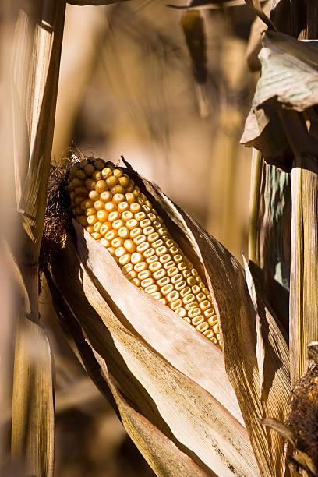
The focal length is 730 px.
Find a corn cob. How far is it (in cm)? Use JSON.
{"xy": [139, 242], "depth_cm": 44.3}
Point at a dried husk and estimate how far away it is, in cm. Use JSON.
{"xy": [180, 352], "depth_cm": 42.9}
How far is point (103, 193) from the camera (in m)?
0.441
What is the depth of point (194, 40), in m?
0.571
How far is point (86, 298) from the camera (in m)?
0.442
